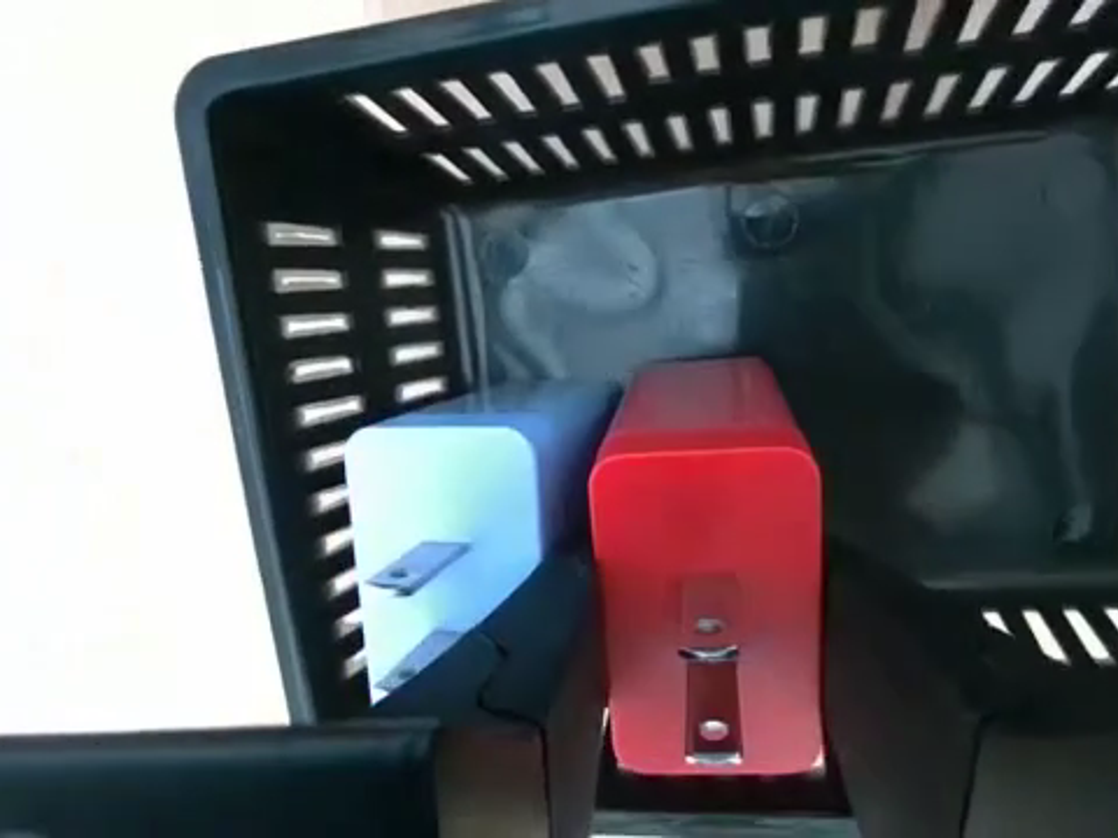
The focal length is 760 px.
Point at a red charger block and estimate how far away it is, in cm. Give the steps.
Pixel: (704, 485)
Opposite edges: (599, 566), (821, 566)
Size in the image = 821 − 599 = 222 px
Physical size ≈ 2.7 cm
Distance from the camera = focal length × physical size / size in the image = 760 × 2.7 / 222 = 9.2 cm
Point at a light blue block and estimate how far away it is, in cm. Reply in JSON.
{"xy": [466, 473], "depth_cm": 10.0}
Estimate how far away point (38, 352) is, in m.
0.175
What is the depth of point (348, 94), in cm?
10.5
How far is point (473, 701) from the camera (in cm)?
6.1
